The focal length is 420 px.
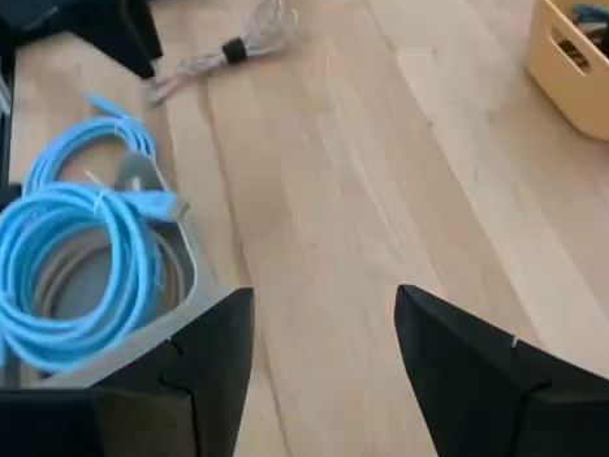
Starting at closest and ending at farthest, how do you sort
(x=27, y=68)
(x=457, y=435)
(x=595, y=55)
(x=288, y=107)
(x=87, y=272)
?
1. (x=457, y=435)
2. (x=595, y=55)
3. (x=87, y=272)
4. (x=288, y=107)
5. (x=27, y=68)

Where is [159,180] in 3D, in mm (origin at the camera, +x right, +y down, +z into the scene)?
(-106, -35, 300)

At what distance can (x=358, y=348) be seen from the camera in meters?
0.31

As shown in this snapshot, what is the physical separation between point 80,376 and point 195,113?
27.2 centimetres

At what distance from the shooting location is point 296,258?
0.35 m

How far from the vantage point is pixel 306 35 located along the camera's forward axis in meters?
0.45

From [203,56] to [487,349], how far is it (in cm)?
45.9

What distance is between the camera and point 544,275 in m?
0.31

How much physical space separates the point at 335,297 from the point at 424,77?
22.8cm

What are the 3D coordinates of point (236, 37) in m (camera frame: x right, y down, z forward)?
(-0.076, -0.213, 0.463)

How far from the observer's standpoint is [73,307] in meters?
0.35

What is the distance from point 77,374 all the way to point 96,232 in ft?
0.44

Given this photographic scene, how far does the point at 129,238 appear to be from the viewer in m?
0.28

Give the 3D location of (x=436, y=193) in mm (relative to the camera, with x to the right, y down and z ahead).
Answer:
(108, -29, 351)

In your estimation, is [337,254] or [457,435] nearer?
[457,435]

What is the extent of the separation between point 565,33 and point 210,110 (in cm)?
30.8

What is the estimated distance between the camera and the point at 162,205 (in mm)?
275

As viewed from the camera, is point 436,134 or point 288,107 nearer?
point 436,134

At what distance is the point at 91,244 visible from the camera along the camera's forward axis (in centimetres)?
36.2

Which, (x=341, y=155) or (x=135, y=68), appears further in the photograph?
(x=341, y=155)

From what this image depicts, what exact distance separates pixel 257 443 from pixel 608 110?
34.6cm

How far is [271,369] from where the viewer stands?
312mm

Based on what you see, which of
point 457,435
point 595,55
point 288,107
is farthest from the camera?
point 288,107
